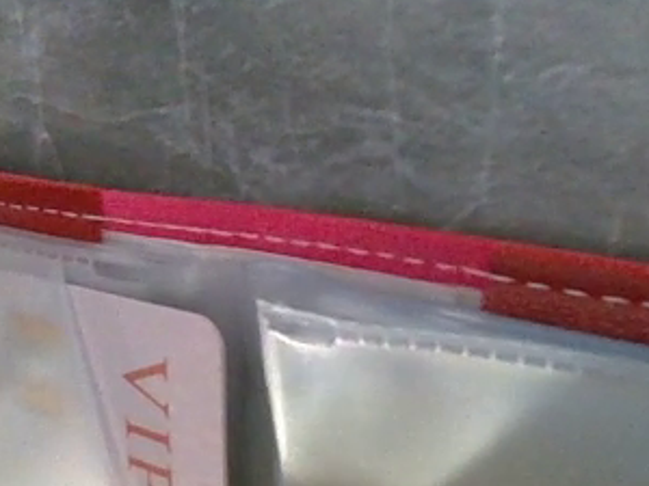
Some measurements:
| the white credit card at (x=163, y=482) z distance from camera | 9.3 cm. |
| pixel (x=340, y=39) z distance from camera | 7.9 cm. |
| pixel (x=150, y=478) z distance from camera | 9.4 cm. |
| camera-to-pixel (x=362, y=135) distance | 7.9 cm. |
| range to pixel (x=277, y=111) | 8.4 cm. |
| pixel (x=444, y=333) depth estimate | 7.5 cm. |
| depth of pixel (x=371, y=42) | 7.7 cm. |
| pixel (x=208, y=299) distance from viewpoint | 8.8 cm. |
